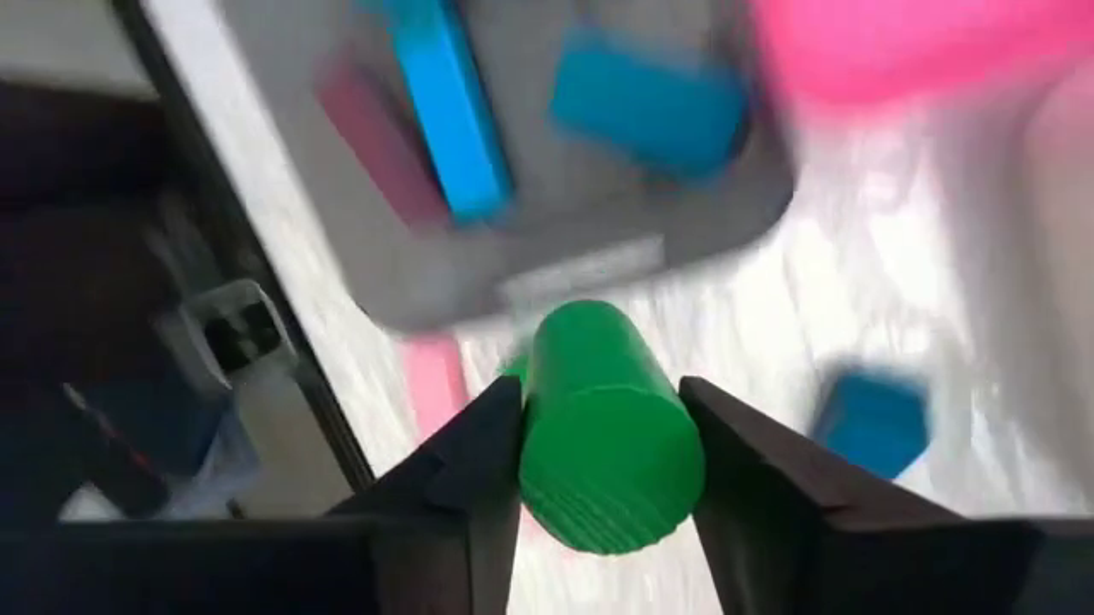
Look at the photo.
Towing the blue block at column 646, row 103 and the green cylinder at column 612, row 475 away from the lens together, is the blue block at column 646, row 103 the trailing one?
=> no
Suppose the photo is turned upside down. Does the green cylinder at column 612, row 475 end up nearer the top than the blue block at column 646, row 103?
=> yes
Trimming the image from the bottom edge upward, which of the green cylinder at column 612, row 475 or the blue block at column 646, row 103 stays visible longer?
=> the blue block
